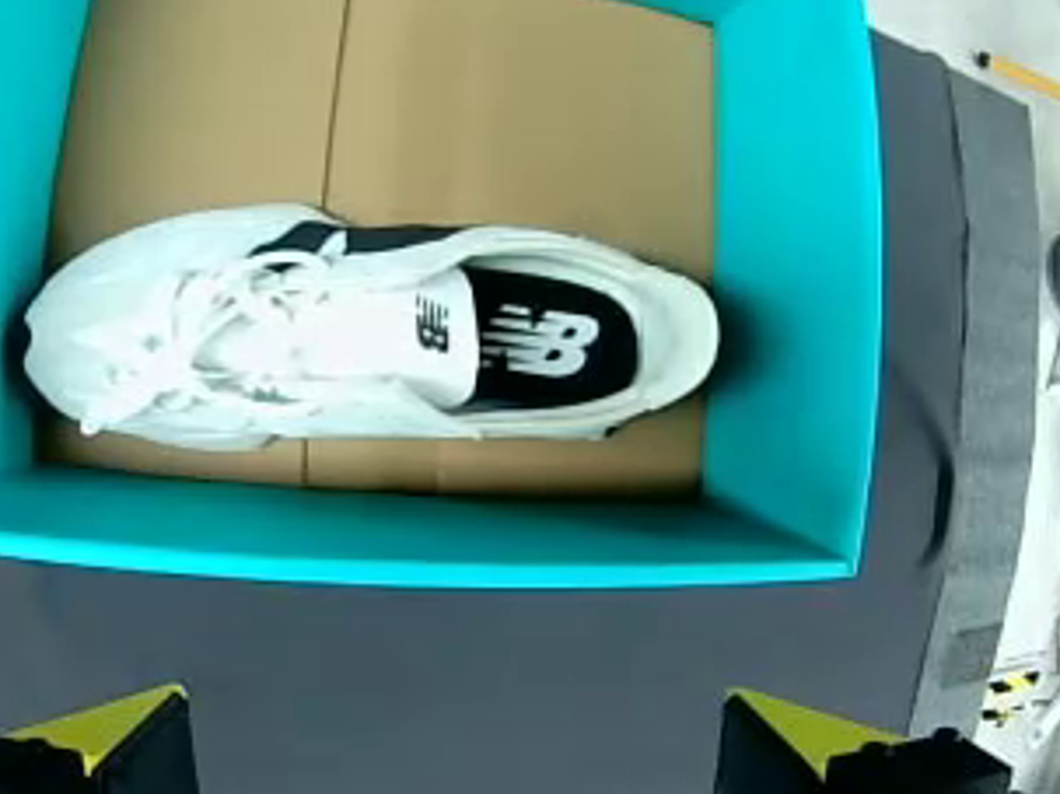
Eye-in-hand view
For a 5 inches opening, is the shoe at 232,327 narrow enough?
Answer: Yes
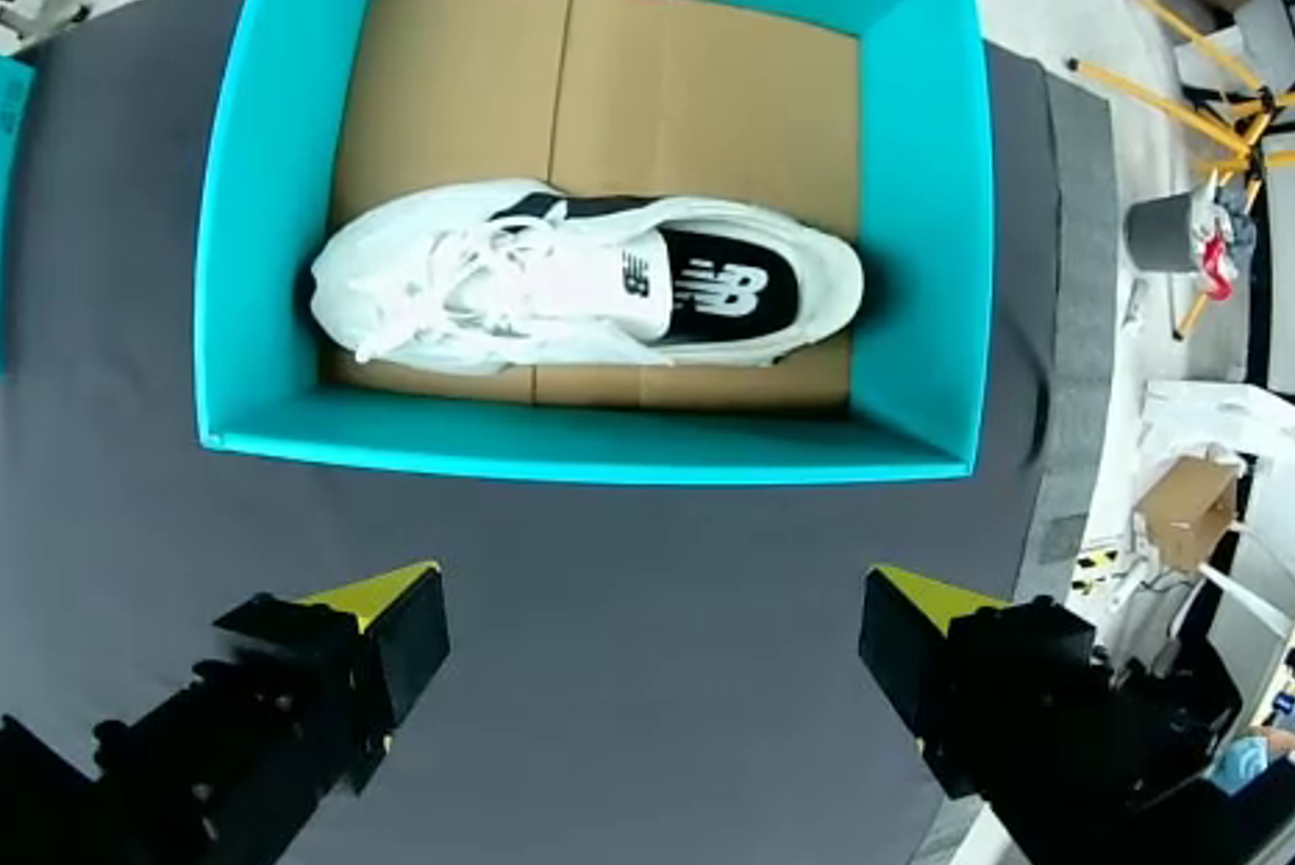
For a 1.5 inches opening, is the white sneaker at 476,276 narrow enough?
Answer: No
